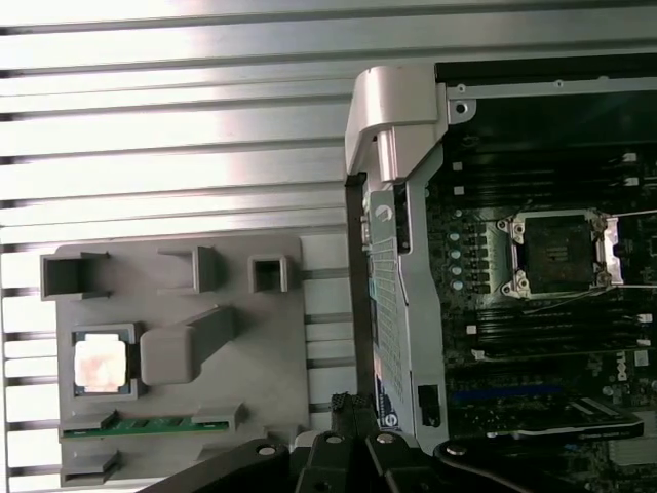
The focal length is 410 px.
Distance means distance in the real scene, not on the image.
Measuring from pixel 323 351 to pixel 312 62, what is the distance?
26.4cm

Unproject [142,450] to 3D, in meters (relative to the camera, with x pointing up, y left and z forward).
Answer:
(-0.175, 0.162, 0.354)

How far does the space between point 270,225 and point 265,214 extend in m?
0.01

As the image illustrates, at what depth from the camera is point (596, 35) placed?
14.93 inches

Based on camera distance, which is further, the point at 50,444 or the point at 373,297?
the point at 50,444

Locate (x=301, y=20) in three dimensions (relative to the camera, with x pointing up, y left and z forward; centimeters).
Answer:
(21.4, 2.3, 37.5)

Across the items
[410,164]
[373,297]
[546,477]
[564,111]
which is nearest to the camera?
[546,477]

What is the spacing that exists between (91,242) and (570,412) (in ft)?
1.37

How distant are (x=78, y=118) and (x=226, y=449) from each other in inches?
12.81

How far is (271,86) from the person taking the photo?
37.3 cm

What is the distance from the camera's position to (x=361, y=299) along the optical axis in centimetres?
35.0

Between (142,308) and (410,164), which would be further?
(142,308)

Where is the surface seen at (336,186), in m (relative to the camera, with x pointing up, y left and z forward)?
(0.058, -0.009, 0.370)

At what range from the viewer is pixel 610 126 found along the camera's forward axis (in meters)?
0.29

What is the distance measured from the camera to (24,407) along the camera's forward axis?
36.1cm

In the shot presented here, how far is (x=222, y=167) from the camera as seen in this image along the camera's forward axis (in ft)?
1.21

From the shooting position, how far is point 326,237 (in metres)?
0.37

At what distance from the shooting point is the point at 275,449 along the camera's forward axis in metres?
0.10

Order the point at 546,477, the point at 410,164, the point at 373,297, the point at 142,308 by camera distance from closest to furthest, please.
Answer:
the point at 546,477
the point at 410,164
the point at 373,297
the point at 142,308

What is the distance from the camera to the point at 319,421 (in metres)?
0.36

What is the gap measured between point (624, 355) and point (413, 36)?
34.2 cm

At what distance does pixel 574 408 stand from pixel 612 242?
0.466 ft
